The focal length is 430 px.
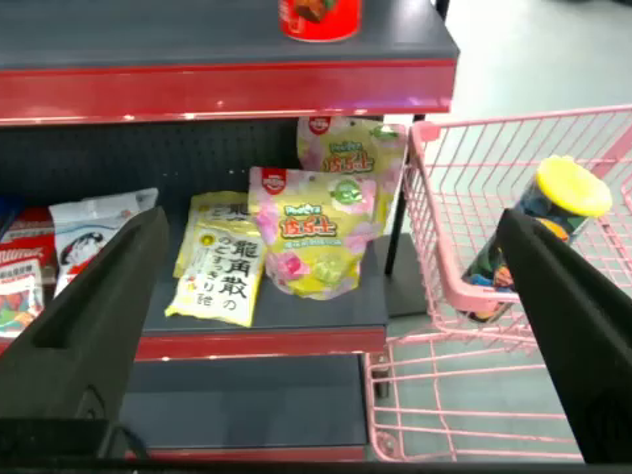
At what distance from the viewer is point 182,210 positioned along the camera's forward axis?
0.798 metres

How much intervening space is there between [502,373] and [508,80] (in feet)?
5.949

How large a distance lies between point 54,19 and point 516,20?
314.0 centimetres

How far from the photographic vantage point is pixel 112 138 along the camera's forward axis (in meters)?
0.711

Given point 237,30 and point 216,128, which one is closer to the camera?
point 237,30

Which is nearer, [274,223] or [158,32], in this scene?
[158,32]

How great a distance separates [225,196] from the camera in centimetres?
79.6

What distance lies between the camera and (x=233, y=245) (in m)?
0.708

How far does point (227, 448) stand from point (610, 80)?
2676 mm

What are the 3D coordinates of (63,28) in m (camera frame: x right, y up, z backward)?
(-0.223, 0.185, -0.370)

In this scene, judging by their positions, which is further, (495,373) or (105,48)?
(495,373)

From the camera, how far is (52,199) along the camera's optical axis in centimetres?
80.0

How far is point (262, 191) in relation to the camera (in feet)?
1.940

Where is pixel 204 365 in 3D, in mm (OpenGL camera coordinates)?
(-264, -304, -1008)

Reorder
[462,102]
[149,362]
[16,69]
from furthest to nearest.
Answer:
[462,102] > [149,362] > [16,69]

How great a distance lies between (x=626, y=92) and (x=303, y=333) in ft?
8.344

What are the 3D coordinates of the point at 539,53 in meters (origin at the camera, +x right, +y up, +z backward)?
(1.309, 1.082, -2.594)

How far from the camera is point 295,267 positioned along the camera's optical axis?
25.04 inches

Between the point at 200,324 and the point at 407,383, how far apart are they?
694 millimetres

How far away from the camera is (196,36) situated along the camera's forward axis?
0.351 metres

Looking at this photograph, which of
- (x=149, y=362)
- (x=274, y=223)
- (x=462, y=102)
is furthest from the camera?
(x=462, y=102)

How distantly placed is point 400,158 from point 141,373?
764mm

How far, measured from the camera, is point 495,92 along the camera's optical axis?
2321mm
